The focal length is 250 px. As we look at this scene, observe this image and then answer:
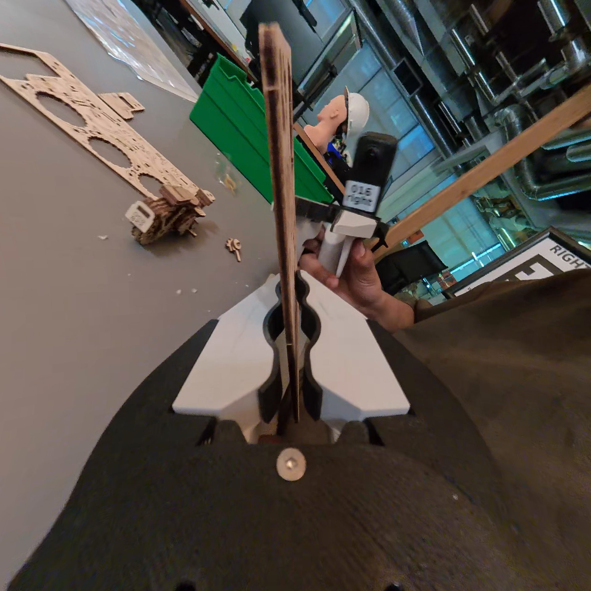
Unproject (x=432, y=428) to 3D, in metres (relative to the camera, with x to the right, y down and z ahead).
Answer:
(0.033, 0.033, 0.060)

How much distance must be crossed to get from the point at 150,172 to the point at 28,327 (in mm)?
195

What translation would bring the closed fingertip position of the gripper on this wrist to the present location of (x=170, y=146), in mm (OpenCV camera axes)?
(-160, -177, 165)

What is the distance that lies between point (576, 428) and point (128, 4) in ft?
3.09

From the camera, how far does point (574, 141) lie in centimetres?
213.8

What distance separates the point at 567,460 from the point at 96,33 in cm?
65.1

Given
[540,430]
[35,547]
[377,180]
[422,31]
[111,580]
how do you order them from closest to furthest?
[111,580], [35,547], [540,430], [377,180], [422,31]

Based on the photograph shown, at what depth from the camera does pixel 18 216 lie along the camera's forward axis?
0.453 ft

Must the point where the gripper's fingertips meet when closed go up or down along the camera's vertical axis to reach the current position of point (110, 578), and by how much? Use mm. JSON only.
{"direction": "down", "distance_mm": 57}

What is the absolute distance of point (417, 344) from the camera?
0.30 metres

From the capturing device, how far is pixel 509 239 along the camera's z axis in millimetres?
4625

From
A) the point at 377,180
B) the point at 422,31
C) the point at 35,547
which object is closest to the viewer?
the point at 35,547

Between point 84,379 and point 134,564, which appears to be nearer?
point 134,564

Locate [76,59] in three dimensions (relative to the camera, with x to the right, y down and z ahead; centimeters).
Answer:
(-23.4, -25.3, 26.5)

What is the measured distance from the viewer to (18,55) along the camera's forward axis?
0.20 meters

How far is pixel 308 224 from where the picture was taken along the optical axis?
250 millimetres

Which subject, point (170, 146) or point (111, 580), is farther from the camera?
point (170, 146)

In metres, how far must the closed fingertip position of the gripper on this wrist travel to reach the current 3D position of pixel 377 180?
0.20

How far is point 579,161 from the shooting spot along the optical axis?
243.7 centimetres

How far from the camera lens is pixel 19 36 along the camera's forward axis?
0.22 m

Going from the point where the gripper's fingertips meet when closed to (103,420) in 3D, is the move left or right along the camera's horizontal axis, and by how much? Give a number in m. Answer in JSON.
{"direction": "left", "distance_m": 0.091}

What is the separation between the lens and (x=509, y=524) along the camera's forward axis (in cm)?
4.6

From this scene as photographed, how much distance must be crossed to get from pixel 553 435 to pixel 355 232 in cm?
19.2

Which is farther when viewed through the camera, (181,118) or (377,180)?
(181,118)

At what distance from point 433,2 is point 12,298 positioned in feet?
17.00

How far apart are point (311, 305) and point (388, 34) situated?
6.84 m

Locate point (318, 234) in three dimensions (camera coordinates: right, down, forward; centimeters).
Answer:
(2.5, -6.8, 27.5)
